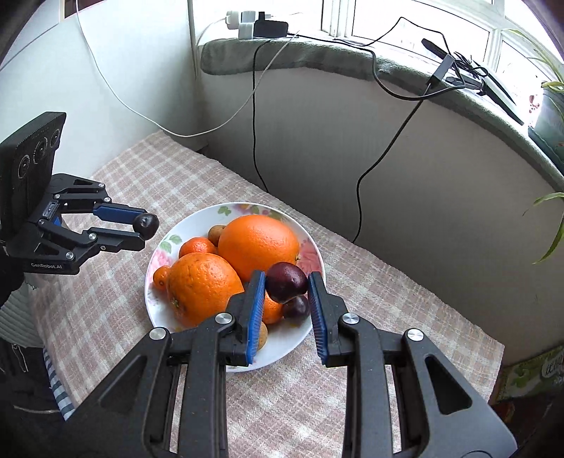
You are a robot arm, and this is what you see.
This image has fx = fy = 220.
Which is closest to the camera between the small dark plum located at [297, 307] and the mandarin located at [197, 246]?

small dark plum

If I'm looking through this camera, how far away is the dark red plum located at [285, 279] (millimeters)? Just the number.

113

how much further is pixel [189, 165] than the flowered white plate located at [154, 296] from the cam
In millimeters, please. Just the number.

170

